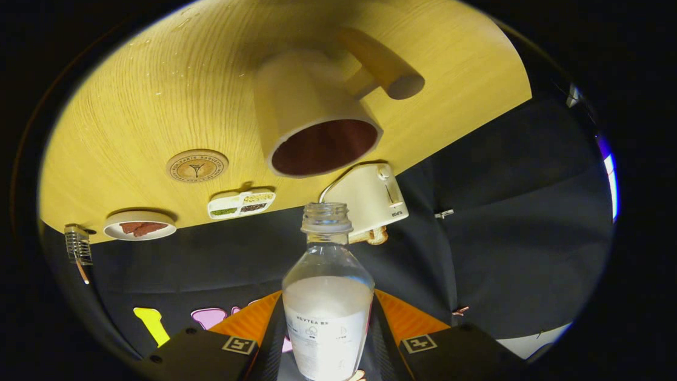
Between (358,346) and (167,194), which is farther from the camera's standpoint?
(167,194)

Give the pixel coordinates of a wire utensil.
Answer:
(79,247)

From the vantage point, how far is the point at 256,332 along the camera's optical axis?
70 mm

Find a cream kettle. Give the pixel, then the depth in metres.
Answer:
(370, 198), 0.459 metres

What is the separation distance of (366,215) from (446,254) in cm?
93.7

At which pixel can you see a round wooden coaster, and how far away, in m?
[197, 165], 0.208 m

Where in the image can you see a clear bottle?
[327,298]

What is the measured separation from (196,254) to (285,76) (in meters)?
0.708

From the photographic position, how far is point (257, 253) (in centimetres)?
62.6

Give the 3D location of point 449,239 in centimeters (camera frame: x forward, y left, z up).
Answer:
(103.9, -67.8, -32.3)

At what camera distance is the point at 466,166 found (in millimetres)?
916

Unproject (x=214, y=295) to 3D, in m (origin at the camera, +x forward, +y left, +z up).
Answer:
(0.486, 0.426, -0.401)

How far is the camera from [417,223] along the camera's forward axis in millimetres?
1034

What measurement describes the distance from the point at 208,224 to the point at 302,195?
1.231ft

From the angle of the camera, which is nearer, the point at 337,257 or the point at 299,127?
the point at 299,127

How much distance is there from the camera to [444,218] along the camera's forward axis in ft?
3.487

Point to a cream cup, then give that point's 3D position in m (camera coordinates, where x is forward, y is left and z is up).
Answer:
(311, 114), at (0.078, 0.011, 0.037)

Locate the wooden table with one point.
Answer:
(180, 92)

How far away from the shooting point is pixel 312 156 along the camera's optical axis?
13.8 centimetres

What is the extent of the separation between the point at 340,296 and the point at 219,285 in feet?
2.148

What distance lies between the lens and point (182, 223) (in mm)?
379

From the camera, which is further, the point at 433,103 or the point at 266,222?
the point at 266,222

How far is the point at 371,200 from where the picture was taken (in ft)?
1.503
